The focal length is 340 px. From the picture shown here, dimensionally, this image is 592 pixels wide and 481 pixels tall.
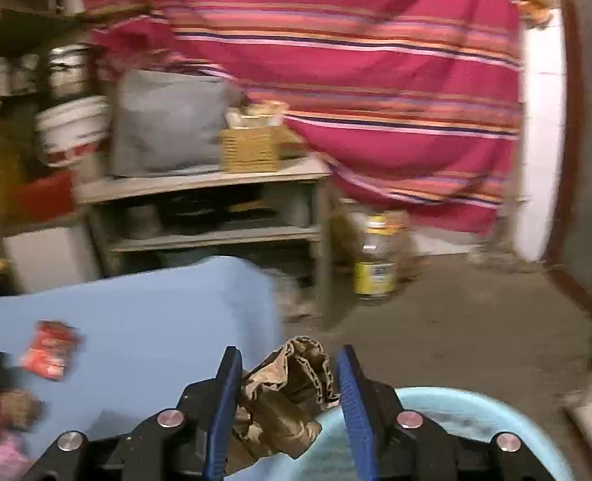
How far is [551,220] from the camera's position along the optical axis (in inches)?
51.74

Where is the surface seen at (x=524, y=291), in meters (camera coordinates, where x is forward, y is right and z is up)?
(1.280, 1.050, -0.208)

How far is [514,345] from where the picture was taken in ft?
3.242

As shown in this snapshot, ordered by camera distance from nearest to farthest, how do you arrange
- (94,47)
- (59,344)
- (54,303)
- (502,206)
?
(59,344), (54,303), (94,47), (502,206)

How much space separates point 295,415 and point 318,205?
0.896 meters

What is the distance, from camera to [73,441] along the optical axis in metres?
0.057

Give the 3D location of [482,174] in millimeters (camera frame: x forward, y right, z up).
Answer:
(1375, 860, 320)

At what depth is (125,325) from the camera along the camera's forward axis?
421mm

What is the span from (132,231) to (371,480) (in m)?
1.187

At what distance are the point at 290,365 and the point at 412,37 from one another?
4.616 feet

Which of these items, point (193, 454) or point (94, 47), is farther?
point (94, 47)

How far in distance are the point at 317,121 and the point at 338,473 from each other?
120.6cm

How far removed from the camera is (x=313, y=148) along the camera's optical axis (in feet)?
4.232

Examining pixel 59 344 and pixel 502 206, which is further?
pixel 502 206

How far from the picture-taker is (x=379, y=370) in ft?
3.162

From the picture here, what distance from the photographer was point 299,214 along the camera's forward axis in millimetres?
1046

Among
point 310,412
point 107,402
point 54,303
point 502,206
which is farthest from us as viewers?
point 502,206

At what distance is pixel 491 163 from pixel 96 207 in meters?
1.617

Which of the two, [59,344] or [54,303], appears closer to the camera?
[59,344]

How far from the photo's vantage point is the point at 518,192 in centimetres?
145.5

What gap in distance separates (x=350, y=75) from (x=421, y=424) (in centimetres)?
132.2

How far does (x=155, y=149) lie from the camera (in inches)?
39.61

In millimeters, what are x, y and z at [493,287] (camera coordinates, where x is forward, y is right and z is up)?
(1339, 898, -191)
